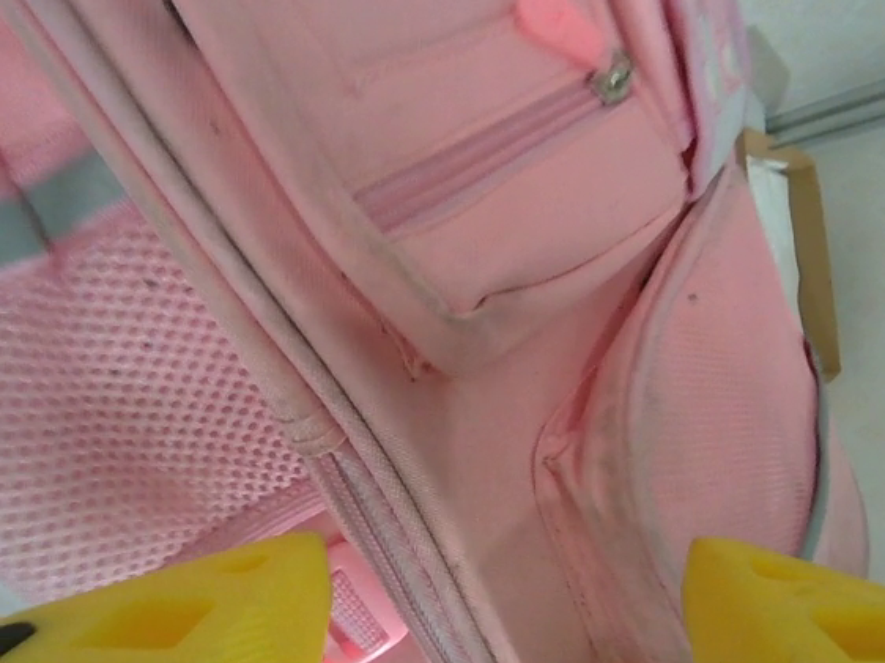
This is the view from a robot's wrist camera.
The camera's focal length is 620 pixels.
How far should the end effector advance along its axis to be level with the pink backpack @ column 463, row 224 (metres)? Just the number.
0.055
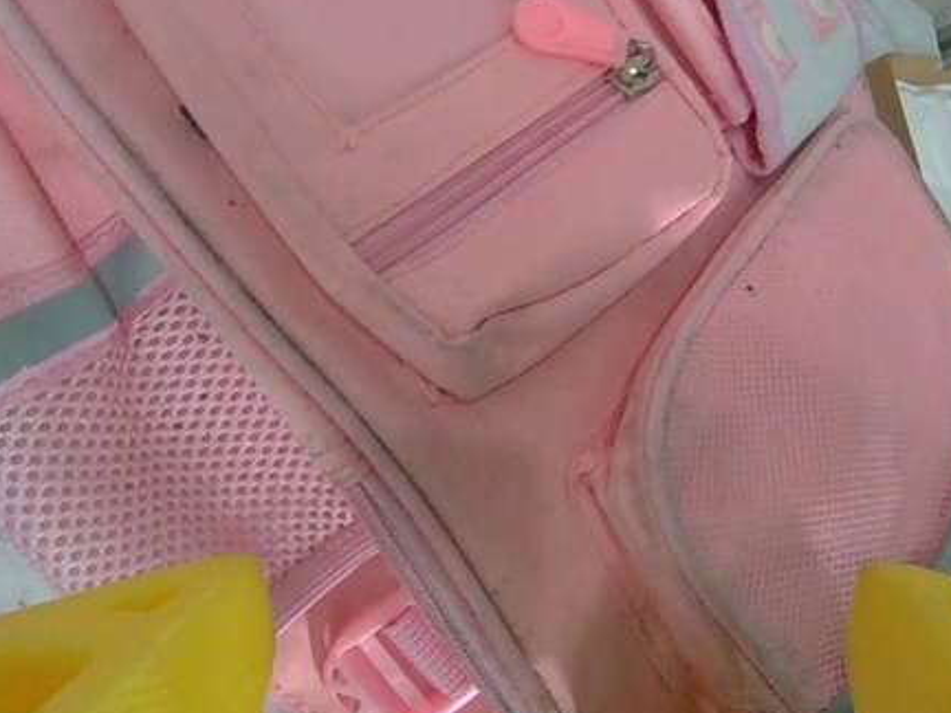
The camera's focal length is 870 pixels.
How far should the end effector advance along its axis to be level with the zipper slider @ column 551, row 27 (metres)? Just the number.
0.140
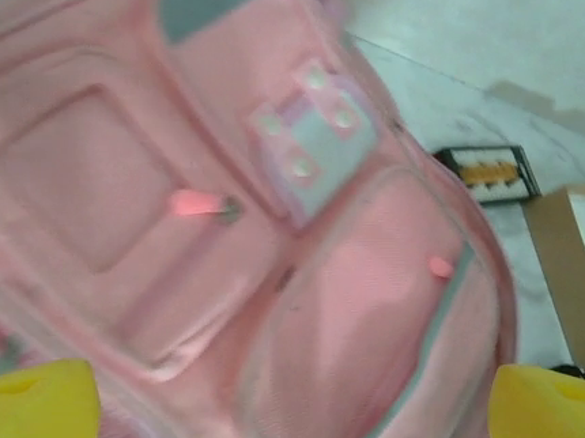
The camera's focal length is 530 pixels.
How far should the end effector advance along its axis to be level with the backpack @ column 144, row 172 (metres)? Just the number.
0.190
